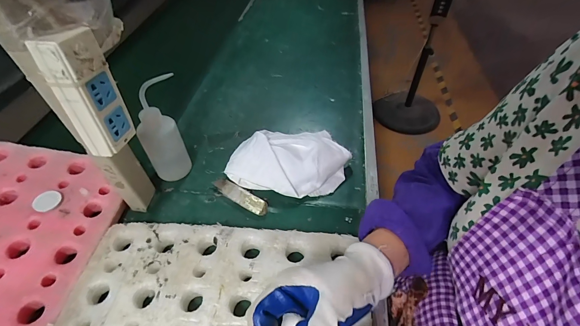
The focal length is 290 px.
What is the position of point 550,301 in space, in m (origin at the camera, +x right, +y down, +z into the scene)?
(0.182, 0.097, 0.201)

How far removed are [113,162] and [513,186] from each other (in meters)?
0.45

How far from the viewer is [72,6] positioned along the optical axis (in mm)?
286

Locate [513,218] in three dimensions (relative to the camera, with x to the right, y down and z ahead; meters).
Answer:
(0.179, 0.045, 0.230)

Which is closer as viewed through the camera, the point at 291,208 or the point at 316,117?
the point at 291,208

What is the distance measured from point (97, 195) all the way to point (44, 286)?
139mm

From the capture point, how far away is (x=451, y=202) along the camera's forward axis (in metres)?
0.33

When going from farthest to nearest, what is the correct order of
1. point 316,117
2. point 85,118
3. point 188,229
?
point 316,117 > point 188,229 > point 85,118

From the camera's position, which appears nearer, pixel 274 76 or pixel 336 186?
pixel 336 186

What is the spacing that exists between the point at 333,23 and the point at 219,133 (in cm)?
73.8

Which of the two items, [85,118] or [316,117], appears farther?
[316,117]

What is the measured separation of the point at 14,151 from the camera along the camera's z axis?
475mm

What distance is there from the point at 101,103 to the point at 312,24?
3.091 feet

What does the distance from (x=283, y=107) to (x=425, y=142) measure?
1.39 metres

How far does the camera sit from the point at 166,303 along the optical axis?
1.142ft

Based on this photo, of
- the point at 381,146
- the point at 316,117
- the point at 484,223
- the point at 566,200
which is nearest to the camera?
the point at 566,200

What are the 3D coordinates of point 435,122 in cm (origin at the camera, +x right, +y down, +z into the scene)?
(91.5, -25.4, 181.6)

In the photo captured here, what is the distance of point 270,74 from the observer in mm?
753

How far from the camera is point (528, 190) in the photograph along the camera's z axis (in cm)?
22.0

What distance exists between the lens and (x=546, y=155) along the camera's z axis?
222 millimetres

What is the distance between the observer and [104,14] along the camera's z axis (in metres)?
0.32

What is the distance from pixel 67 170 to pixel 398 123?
1.70 metres

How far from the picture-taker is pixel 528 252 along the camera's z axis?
218mm
